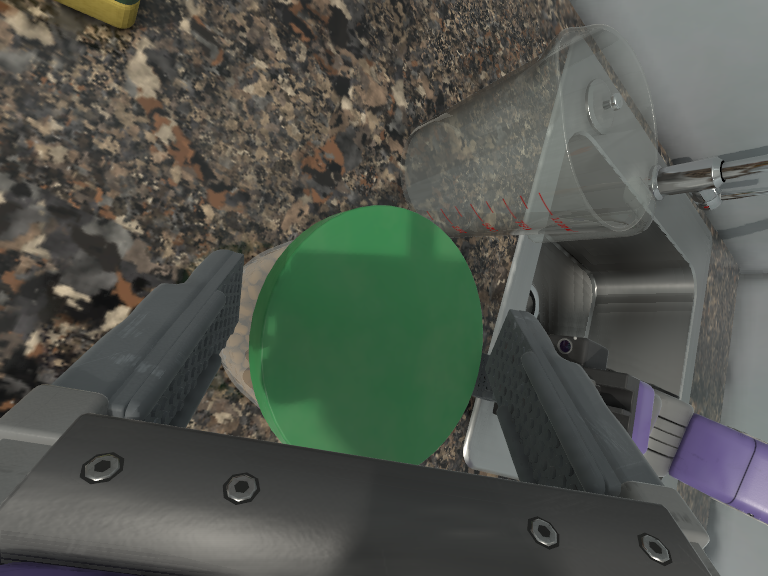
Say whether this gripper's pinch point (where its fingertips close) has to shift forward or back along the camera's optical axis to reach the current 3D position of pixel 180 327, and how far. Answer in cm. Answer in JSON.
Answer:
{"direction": "back", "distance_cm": 5.4}

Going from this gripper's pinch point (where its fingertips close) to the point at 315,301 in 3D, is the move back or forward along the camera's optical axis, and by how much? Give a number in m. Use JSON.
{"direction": "forward", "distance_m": 0.023}

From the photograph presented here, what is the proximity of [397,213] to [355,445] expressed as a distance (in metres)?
0.11

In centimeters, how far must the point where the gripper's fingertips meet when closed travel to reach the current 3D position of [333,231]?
4.8

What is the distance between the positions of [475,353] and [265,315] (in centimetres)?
12.6

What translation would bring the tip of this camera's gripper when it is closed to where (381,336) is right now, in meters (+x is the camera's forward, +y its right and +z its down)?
(0.044, 0.003, 0.013)

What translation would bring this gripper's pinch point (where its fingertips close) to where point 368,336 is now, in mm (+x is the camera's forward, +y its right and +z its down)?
(40, -3, 13)

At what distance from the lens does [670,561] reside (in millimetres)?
61

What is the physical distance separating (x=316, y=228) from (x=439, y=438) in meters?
0.13

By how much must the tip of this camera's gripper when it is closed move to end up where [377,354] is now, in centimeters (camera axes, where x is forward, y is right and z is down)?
(4.3, 0.1, 2.1)

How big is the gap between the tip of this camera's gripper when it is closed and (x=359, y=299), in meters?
0.04

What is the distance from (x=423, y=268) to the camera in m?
0.21

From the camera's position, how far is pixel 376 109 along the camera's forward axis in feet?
1.06

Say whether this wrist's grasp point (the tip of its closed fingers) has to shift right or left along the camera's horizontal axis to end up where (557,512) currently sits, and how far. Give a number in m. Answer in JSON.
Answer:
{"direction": "right", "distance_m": 0.031}

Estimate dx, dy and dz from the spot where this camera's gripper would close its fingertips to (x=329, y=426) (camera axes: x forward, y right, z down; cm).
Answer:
(2.7, -2.0, 5.0)

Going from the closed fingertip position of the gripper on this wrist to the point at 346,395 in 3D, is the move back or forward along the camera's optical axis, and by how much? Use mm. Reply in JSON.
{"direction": "forward", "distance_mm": 33}

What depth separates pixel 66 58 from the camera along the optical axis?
0.21m

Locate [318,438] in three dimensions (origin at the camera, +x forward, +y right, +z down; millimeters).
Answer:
(177, -28, 64)

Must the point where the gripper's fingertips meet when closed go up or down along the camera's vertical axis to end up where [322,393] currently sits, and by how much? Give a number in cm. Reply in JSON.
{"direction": "down", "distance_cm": 3.5}

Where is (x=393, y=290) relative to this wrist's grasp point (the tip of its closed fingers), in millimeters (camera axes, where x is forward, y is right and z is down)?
(48, 9, -9)
